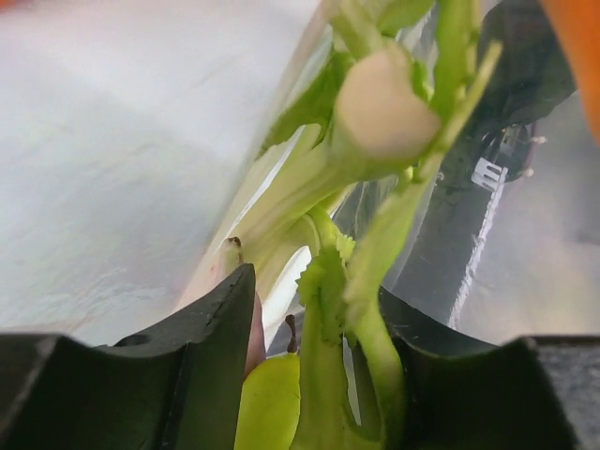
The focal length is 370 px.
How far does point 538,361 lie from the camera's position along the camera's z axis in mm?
34

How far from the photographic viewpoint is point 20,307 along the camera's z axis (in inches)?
10.68

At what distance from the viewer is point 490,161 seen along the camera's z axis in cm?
39.6

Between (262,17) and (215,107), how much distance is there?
10.6 centimetres

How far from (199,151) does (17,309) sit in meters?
0.183

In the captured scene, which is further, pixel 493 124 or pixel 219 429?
pixel 493 124

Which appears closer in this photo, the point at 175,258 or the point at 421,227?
the point at 175,258

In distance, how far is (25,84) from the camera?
298 millimetres

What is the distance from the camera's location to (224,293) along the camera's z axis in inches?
4.27

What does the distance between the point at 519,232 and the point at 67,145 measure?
1.453ft

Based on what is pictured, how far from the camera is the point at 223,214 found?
1.062 feet

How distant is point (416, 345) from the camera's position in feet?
0.231

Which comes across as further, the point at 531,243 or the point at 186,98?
the point at 531,243

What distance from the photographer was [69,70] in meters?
0.308

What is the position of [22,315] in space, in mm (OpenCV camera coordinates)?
(-204, 69, 271)

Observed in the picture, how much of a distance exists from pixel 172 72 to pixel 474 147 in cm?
30.7

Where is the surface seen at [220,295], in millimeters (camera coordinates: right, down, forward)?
(-23, 21, 107)
